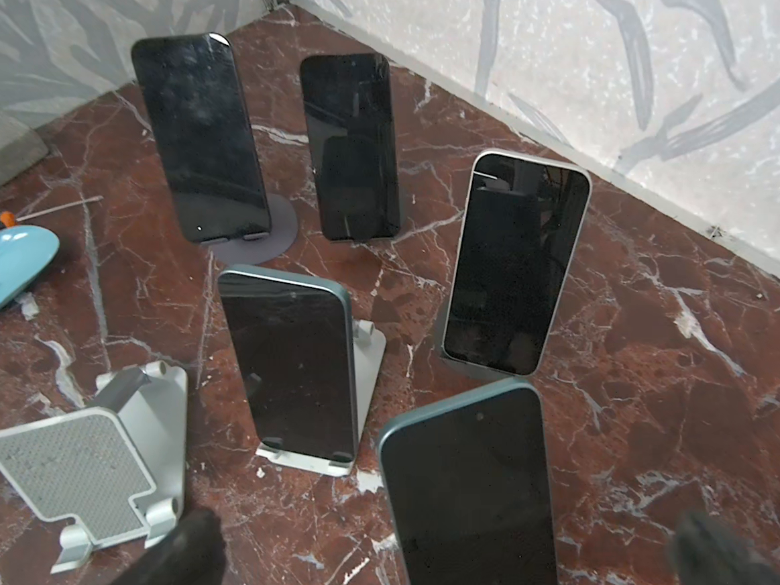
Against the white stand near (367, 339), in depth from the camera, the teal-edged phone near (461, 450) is closer.
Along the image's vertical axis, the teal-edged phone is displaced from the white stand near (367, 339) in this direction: down.
